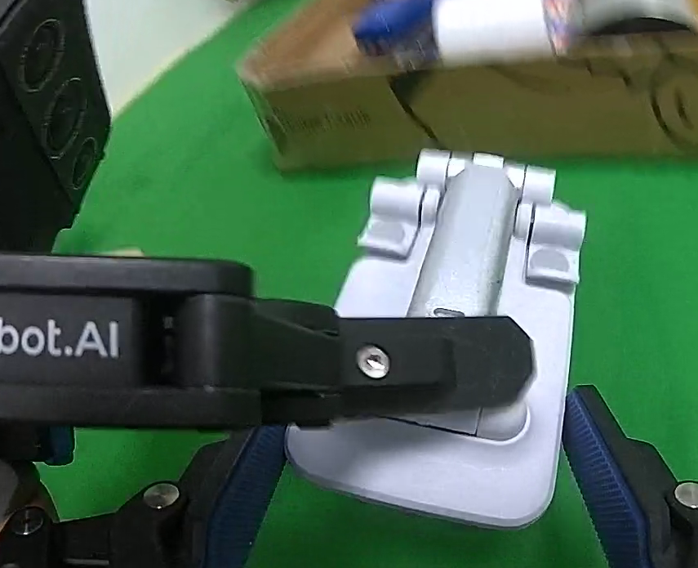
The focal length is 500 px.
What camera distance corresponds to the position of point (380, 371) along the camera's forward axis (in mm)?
82

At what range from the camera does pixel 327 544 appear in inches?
6.91

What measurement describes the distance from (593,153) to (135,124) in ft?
2.050

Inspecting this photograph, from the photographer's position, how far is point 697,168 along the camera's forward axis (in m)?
0.203

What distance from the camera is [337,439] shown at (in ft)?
0.352

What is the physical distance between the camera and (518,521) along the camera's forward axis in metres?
0.096

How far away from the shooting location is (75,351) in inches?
2.17

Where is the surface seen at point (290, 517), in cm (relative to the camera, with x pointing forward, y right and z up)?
(18.9, -2.7, -9.4)

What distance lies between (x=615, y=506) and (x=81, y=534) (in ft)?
0.320

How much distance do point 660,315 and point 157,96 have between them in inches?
29.16

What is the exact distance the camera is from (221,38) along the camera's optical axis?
777 mm

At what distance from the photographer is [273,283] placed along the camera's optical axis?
29.0 centimetres

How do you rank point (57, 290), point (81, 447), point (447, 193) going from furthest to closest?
1. point (81, 447)
2. point (447, 193)
3. point (57, 290)

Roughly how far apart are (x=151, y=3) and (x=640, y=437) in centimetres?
95.7

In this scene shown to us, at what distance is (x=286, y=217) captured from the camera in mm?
326

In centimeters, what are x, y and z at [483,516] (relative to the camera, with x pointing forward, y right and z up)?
(9.7, 2.7, -5.0)

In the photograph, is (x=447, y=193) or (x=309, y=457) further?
(x=447, y=193)

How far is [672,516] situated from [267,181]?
1.120 feet

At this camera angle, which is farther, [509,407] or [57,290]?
[509,407]

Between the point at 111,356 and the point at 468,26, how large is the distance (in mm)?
250

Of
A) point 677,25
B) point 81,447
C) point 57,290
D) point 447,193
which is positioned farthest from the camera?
point 81,447

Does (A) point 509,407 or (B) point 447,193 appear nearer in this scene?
(A) point 509,407

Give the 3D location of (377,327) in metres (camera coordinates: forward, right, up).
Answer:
(0.083, 0.005, -0.007)
